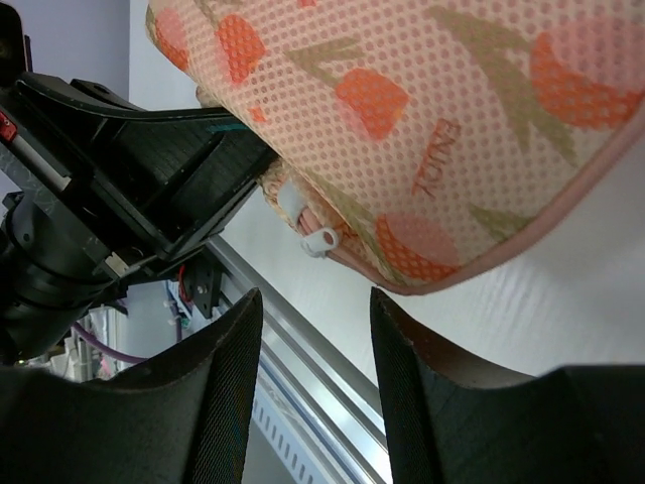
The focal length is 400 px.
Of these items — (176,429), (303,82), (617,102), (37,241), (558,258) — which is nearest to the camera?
(176,429)

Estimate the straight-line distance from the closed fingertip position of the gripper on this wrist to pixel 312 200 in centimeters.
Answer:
3.7

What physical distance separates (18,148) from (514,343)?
0.752 ft

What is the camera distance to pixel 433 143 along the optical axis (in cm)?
11.1

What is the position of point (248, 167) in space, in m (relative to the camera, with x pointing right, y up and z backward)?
(-0.031, 0.032, -0.170)

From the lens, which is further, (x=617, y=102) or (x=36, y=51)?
(x=36, y=51)

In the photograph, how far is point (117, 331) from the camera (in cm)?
83.1

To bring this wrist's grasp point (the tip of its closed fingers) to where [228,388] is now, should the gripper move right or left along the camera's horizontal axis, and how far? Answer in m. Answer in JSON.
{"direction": "left", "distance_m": 0.020}

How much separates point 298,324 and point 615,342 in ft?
0.678

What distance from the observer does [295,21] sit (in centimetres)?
12.1

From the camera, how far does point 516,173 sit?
0.343 feet

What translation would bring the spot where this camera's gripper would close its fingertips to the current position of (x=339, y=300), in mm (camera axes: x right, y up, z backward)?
(14, -18, -116)

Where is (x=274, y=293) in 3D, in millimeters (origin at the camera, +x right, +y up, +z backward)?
(-39, -43, -331)

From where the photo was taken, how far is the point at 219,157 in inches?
6.79

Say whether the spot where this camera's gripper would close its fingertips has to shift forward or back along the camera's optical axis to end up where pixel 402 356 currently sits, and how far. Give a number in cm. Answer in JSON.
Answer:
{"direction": "back", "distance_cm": 5.5}

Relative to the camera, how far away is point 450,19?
4.04 inches

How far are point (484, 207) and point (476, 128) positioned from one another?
0.022m

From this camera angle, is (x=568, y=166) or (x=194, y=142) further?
(x=194, y=142)

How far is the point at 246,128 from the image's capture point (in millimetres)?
165

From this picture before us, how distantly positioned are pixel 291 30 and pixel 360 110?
0.112 ft

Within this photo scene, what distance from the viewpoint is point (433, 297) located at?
0.676 feet

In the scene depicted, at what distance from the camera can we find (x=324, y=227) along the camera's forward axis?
0.149 meters

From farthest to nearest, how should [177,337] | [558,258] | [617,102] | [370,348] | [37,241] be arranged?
[177,337]
[370,348]
[37,241]
[558,258]
[617,102]

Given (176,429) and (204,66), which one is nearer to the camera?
(176,429)

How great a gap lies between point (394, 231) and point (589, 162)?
0.053 metres

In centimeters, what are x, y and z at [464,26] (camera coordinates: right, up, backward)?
(3.7, 5.6, -10.1)

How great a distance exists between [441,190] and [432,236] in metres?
0.014
